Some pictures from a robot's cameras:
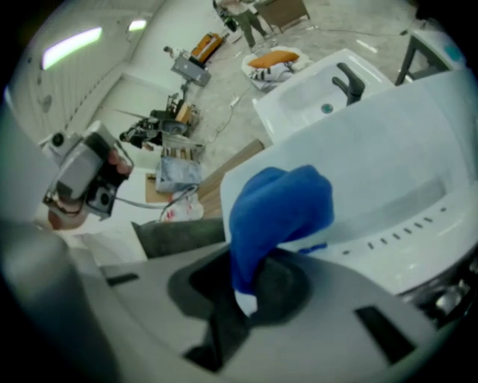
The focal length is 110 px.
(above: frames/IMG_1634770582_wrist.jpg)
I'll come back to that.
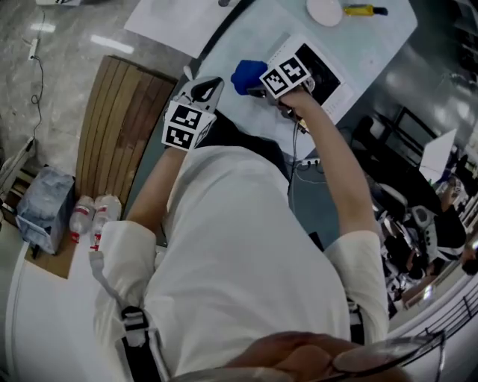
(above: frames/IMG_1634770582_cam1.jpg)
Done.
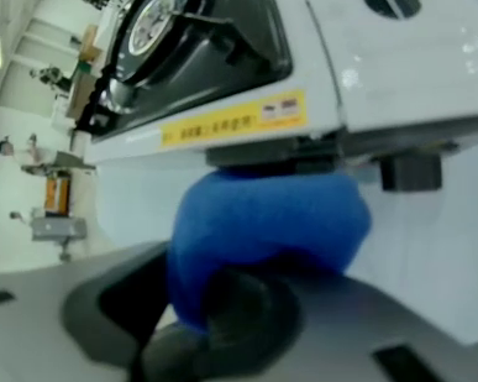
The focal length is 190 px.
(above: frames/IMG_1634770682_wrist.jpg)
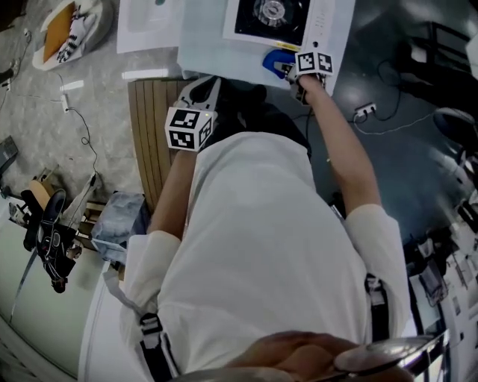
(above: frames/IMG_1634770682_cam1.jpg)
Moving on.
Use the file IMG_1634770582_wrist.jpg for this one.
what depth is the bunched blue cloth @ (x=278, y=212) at about 7.9 centimetres
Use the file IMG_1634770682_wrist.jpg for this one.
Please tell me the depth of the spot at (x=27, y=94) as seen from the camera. about 237.8 centimetres
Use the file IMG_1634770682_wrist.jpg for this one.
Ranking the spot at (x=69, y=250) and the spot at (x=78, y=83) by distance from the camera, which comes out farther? the spot at (x=69, y=250)
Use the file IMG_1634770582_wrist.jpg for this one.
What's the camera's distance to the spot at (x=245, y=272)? about 8.0 centimetres
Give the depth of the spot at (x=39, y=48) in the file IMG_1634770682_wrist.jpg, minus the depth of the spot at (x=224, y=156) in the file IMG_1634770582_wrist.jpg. 44.8 centimetres
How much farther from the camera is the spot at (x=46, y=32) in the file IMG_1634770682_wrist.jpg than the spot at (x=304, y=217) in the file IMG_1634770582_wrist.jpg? 208.7 centimetres
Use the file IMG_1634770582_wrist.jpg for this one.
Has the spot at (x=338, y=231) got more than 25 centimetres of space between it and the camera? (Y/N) N
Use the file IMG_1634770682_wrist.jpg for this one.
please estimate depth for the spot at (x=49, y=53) about 255.7 centimetres
